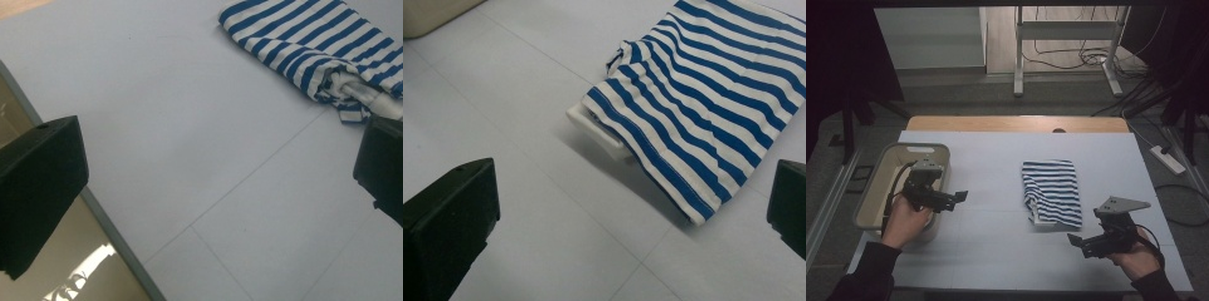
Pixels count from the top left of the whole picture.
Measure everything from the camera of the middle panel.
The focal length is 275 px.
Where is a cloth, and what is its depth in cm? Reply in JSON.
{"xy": [718, 94], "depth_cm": 21.9}
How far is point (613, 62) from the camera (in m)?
0.243
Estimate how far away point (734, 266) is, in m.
0.171
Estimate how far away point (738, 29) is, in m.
0.254
